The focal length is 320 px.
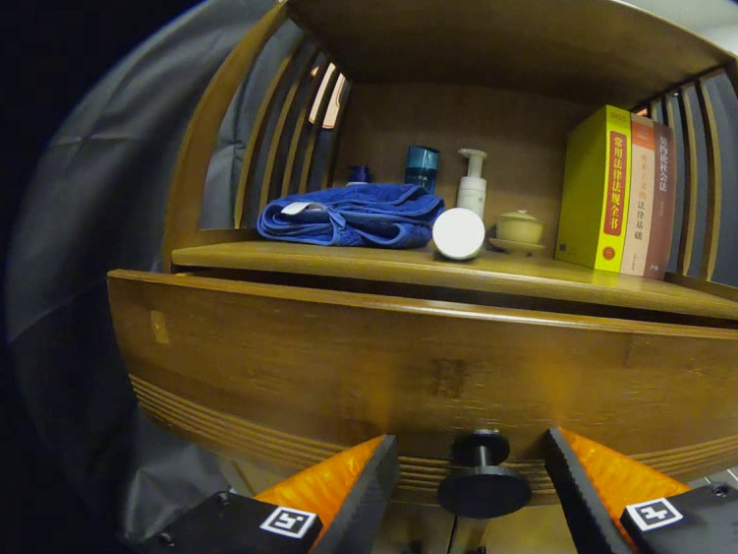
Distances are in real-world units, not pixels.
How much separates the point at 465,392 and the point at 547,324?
0.051 m

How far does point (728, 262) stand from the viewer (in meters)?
0.699

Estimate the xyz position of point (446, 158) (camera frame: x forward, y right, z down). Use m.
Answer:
(0.564, 0.130, -0.260)

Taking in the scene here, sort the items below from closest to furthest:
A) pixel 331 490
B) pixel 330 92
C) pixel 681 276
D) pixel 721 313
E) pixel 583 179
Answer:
pixel 331 490 → pixel 721 313 → pixel 681 276 → pixel 583 179 → pixel 330 92

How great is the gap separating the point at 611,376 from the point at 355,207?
0.947 feet

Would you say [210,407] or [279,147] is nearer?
[210,407]

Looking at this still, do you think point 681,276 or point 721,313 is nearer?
point 721,313

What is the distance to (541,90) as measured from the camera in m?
0.484

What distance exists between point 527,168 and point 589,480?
59.9 centimetres

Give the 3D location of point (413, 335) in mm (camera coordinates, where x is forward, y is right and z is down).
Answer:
(134, 18, 28)

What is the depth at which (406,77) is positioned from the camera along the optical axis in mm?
557

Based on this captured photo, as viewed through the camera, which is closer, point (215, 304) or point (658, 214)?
point (215, 304)

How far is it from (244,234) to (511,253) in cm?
39.4

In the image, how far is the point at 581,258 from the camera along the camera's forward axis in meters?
0.384

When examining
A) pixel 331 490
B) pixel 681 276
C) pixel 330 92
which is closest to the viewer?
pixel 331 490

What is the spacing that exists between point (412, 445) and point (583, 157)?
1.729ft

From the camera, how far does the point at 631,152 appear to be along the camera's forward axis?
1.020ft

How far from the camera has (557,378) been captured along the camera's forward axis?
119 millimetres

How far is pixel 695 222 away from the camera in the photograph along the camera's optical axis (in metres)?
0.261

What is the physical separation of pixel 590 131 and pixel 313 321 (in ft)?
1.702

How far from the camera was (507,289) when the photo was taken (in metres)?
0.183

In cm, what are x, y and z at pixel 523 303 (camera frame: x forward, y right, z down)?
(18.2, 9.4, 1.8)

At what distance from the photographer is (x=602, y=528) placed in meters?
0.041
